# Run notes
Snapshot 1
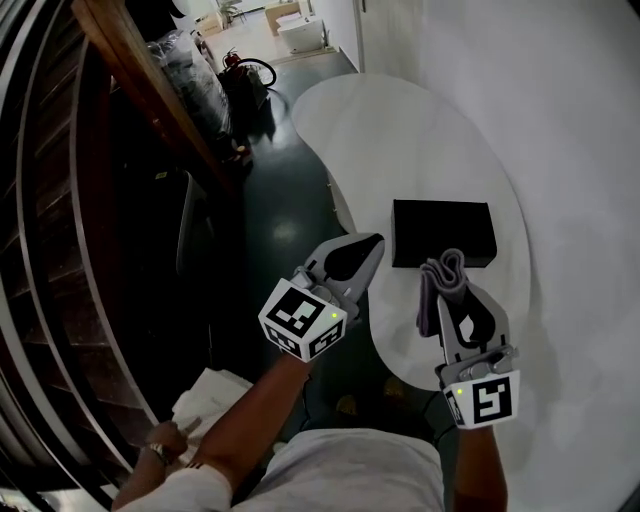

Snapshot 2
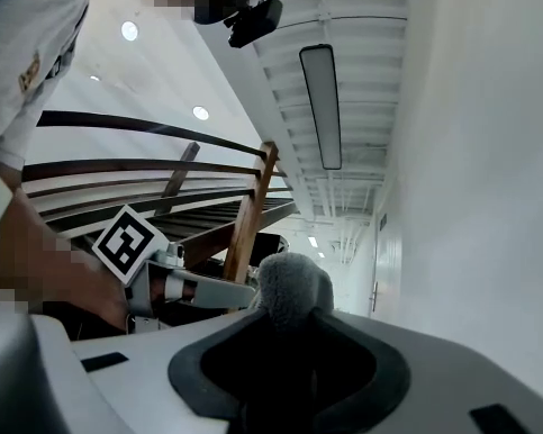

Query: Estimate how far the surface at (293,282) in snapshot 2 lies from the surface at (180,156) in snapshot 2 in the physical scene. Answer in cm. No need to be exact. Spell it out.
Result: two hundred eighty-nine centimetres
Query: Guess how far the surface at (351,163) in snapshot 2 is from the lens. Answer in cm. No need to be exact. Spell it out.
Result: one hundred eighty-eight centimetres
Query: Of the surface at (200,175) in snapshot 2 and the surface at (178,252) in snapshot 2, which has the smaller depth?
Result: the surface at (178,252) in snapshot 2
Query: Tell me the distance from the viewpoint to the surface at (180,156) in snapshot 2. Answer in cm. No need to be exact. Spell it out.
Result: two hundred forty-two centimetres
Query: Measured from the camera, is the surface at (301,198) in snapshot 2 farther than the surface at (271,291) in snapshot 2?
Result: yes
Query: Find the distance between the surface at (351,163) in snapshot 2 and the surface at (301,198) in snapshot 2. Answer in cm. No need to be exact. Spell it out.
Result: one hundred thirteen centimetres
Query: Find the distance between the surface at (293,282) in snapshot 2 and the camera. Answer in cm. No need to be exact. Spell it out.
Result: ten centimetres
